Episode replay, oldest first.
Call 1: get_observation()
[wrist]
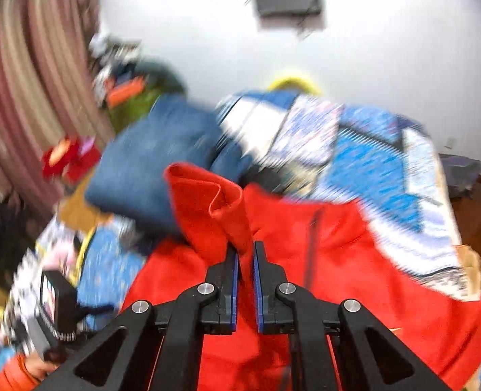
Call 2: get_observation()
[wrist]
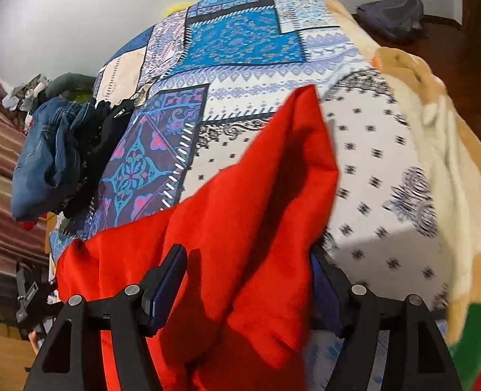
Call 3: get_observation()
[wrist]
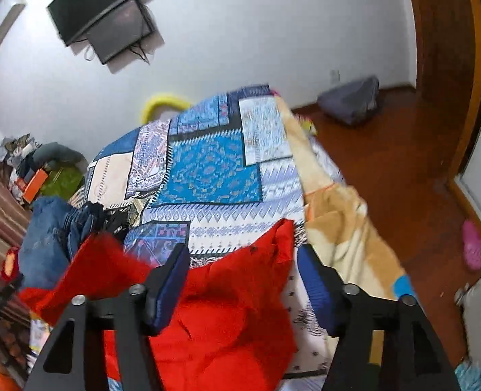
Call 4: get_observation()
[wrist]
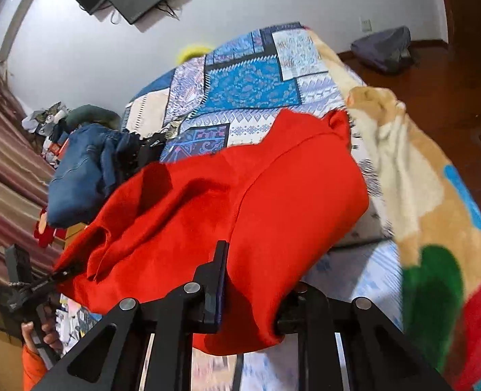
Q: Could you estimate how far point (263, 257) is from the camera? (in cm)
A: 9.2 cm
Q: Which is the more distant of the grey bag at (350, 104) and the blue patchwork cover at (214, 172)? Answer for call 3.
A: The grey bag
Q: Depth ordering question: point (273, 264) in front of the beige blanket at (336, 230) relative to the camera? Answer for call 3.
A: Yes
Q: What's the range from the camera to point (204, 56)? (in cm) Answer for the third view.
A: 110.1 cm
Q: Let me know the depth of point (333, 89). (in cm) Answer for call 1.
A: 115.6 cm
